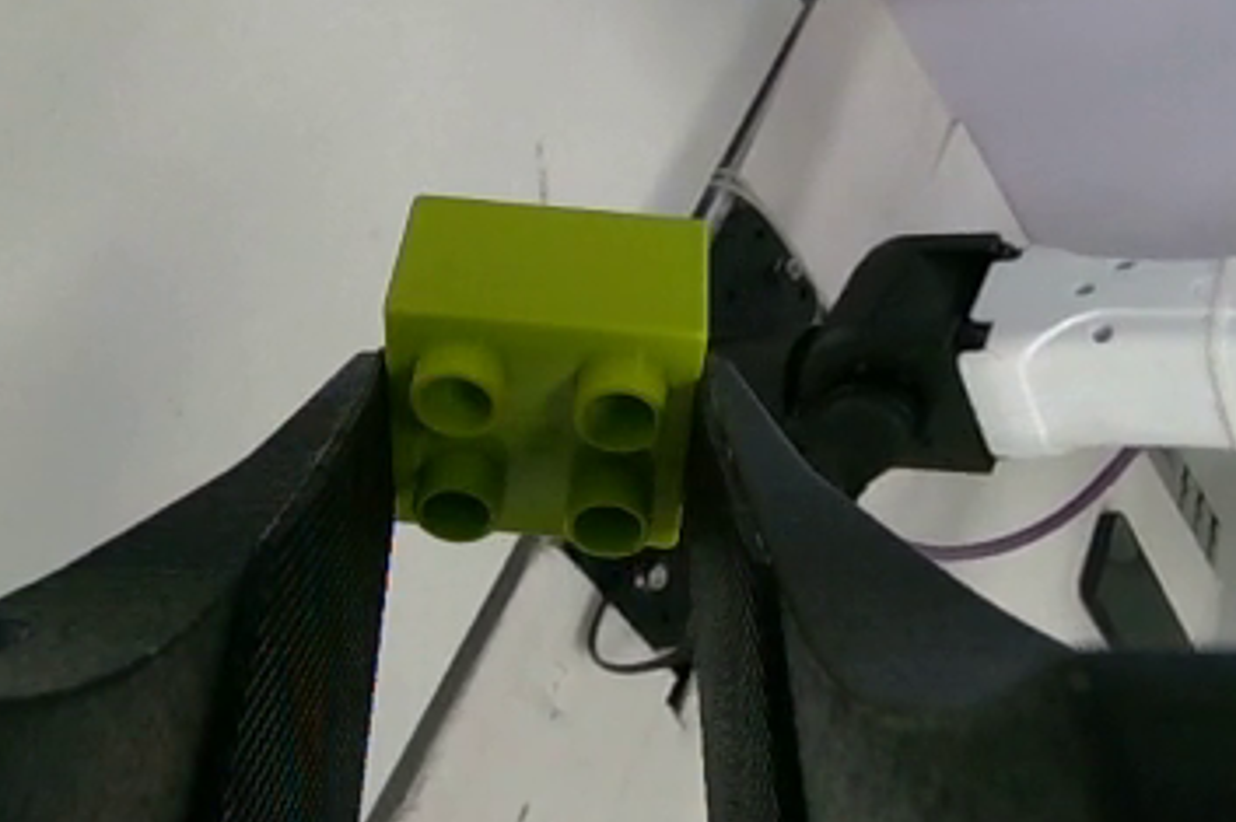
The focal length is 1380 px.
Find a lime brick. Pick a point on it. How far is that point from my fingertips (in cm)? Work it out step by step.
Where the fingertips would meet: pixel (542, 378), depth: about 14.9 cm
Lime brick: pixel (547, 372), depth: about 13.1 cm
Forward = object depth - fingertip depth = 13.1 - 14.9 = -1.8 cm
Right of the fingertips: about 0.1 cm
Down from the fingertips: about -0.3 cm
Distance = sqrt(forward^2 + right^2 + down^2) = sqrt((-1.8)^2 + 0.1^2 + (-0.3)^2) = 1.8 cm
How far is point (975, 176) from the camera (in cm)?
81.7
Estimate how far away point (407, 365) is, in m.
0.133
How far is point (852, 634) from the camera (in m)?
0.076
